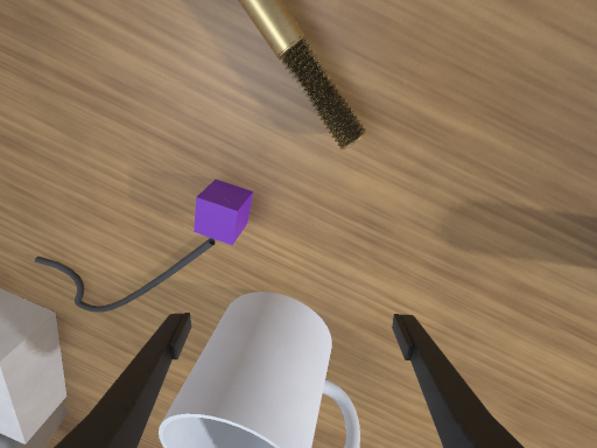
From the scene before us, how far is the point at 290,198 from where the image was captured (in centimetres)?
21.5

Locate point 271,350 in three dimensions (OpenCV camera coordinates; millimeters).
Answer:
(-17, 80, 219)

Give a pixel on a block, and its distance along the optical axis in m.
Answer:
(28, 366), 0.343 m

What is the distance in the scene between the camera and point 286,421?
0.632ft

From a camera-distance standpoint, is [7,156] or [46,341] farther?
[46,341]

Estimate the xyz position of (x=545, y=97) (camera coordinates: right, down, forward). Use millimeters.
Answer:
(110, -57, 156)

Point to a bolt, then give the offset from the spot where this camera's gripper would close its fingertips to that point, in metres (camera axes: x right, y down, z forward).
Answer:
(304, 68), offset (0.005, -0.103, 0.036)

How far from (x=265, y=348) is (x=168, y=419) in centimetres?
6.6

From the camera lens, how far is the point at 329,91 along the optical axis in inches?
6.31

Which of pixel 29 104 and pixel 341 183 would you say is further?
pixel 29 104

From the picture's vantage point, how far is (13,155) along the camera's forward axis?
253mm

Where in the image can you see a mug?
[259,380]

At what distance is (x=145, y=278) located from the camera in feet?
0.95

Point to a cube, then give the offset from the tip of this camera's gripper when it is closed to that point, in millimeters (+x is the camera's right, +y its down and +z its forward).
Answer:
(222, 211), offset (-42, -40, 80)

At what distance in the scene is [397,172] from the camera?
190mm

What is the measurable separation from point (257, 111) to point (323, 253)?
99 millimetres

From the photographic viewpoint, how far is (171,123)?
0.21 metres

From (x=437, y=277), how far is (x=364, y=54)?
138 millimetres

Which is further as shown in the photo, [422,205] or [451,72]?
[422,205]

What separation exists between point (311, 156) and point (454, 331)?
0.507 feet

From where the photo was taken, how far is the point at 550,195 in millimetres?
177
